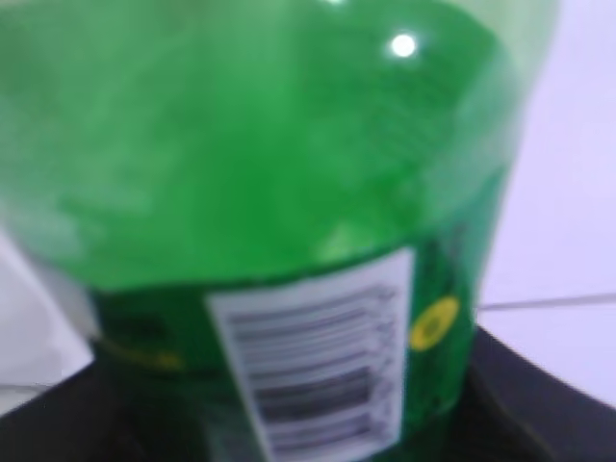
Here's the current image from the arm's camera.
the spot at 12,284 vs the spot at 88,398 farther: the spot at 12,284
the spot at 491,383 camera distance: 7 cm
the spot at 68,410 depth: 7 cm
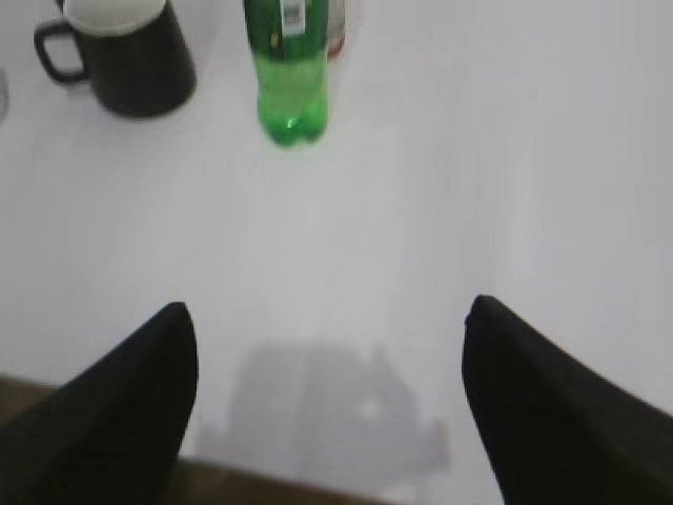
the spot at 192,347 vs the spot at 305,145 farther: the spot at 305,145
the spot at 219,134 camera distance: 41 cm
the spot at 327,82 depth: 44 cm
